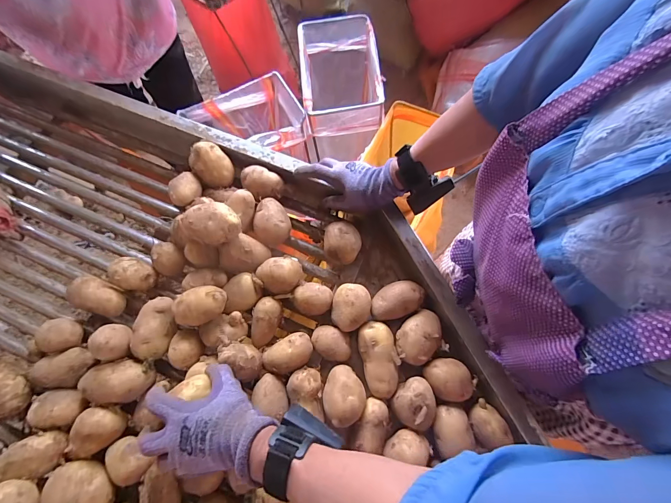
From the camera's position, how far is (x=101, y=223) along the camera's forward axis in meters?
0.563

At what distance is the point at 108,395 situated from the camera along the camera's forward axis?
0.418 m

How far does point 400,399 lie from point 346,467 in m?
0.153

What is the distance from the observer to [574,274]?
0.624ft

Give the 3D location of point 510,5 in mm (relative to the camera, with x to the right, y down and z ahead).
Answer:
(637, -893, 1208)

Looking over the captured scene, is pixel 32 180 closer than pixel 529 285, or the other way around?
pixel 529 285

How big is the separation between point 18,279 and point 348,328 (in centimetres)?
52.4

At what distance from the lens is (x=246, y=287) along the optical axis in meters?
0.476

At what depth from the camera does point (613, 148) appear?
0.177m

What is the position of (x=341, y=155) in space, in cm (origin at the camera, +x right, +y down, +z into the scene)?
(2.2, -32.9, 113.6)

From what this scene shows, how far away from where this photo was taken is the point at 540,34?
10.85 inches

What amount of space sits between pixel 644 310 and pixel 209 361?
44.4cm

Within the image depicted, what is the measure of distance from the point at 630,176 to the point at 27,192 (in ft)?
2.644

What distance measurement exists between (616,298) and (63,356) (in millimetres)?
591

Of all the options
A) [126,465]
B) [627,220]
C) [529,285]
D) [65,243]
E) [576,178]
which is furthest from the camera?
[65,243]

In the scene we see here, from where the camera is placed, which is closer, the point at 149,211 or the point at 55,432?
the point at 55,432

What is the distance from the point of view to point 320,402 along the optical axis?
425 millimetres

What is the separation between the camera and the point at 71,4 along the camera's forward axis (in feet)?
2.156

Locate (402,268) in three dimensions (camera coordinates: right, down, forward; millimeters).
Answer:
(109, 27, 538)

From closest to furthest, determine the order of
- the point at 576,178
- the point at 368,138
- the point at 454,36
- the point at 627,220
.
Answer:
the point at 627,220
the point at 576,178
the point at 368,138
the point at 454,36

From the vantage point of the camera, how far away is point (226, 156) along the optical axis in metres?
0.546

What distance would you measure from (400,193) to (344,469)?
340 mm

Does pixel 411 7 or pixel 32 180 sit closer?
pixel 32 180
